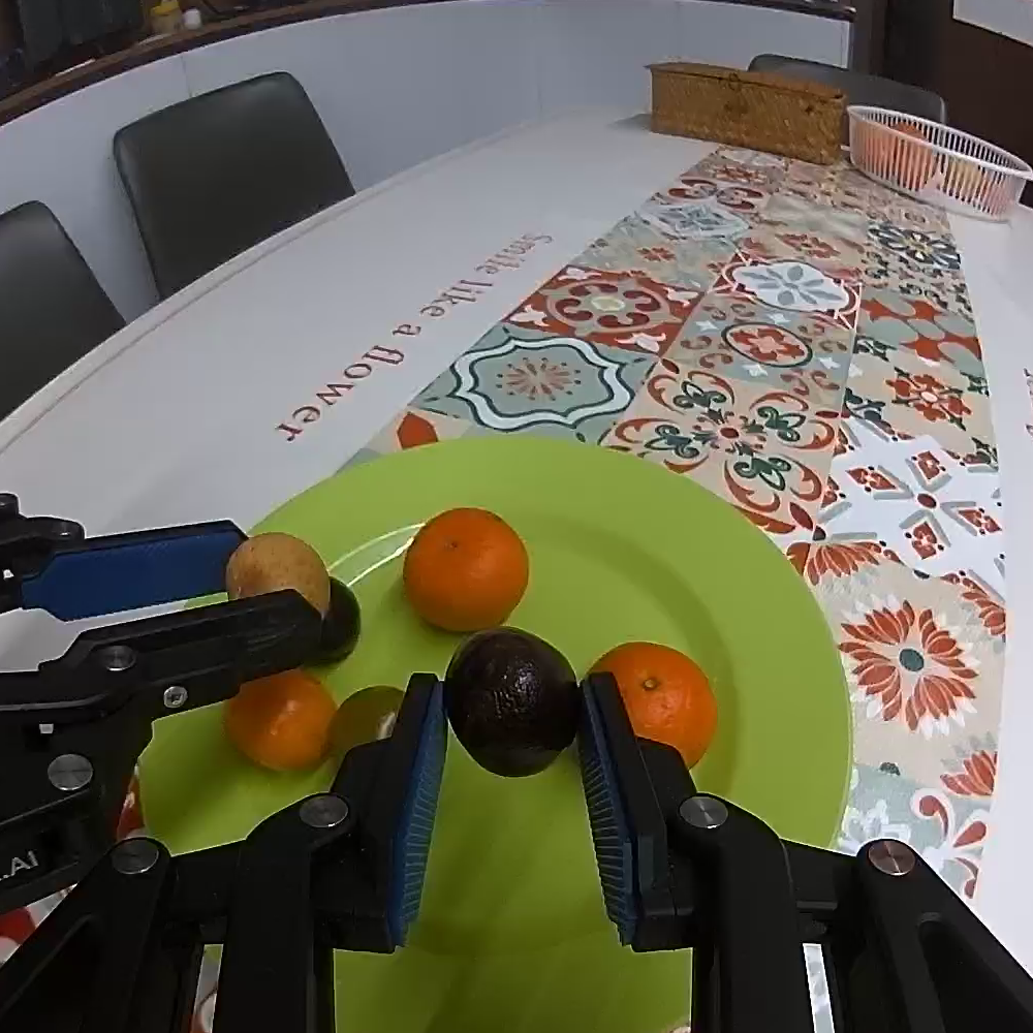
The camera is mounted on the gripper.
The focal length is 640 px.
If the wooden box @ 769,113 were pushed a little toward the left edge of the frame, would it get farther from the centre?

no

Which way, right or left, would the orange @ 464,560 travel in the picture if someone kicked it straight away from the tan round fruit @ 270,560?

right

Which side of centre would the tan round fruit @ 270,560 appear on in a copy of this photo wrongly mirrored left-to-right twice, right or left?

left

